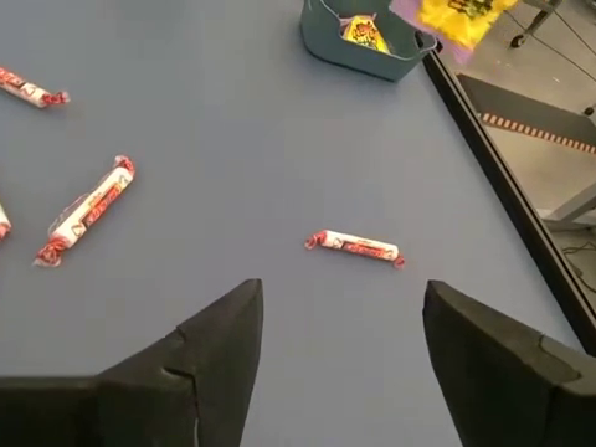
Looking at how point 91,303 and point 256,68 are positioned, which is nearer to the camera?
point 91,303

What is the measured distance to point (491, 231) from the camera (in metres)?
0.40

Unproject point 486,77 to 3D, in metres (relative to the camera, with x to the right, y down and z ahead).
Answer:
(1.398, -1.084, 2.945)

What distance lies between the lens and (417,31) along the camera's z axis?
496 millimetres

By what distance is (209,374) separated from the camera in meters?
0.06

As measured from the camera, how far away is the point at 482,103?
266.7cm

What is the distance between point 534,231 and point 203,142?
33.4cm

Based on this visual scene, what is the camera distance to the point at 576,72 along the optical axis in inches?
151.00

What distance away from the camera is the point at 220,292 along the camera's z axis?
0.25 m

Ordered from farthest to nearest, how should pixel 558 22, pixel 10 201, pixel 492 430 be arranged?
1. pixel 558 22
2. pixel 10 201
3. pixel 492 430

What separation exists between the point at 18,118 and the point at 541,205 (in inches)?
97.76

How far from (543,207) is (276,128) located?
7.536 feet

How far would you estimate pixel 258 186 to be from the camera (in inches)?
12.29

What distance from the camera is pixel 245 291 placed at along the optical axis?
0.314ft

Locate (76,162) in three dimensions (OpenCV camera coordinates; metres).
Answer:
(-0.144, -0.040, 0.264)

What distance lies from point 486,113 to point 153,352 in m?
2.93

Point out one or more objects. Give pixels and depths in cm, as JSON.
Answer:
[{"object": "teal bin", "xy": [365, 36], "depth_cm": 47.5}]

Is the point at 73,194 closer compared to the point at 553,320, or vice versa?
the point at 73,194
